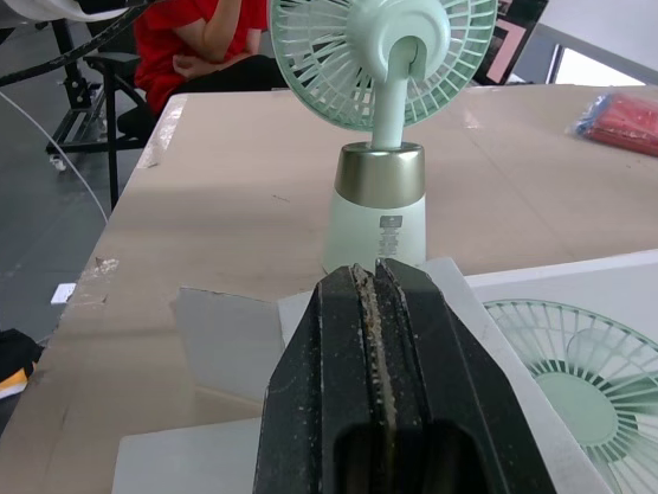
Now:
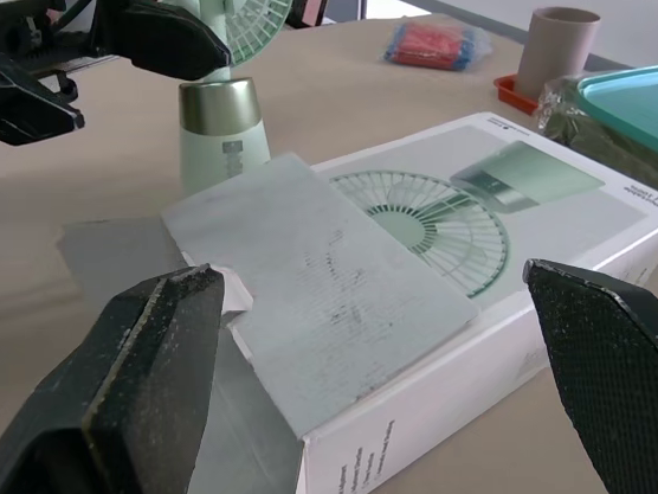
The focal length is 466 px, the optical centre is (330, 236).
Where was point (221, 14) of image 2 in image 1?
[405, 78]
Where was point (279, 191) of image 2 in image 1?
hidden
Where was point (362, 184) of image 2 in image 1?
[534, 319]
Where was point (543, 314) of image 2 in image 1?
on the gripper
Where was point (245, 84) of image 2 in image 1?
[414, 155]
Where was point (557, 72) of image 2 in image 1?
out of view
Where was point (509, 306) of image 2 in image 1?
out of view
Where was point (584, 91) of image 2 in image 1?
out of view
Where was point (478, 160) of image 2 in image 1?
out of view
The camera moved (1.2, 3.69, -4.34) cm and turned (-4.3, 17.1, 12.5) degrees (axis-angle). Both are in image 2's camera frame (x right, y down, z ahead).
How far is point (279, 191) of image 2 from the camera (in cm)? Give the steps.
In image 1: hidden, so can't triangulate
Depth ≈ 24.8 cm
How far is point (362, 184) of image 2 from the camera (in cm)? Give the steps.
In image 1: (534, 319)
Lens distortion: small
Corrected for the turn = (534, 319) rotated by (4.3, -17.1, -12.5) degrees = (392, 251)
Disparity in y = 251 - 184 = 67 px
Pixels from centre = 251 - 236 = 15 px
Depth = (focal length · move down - pixels from centre · move ahead) / disparity = (466 · 3.69 - 15 · (-4.34)) / 67 = (1719.54 - (-65.1)) / 67 = 1784.64 / 67 = 26.6 cm
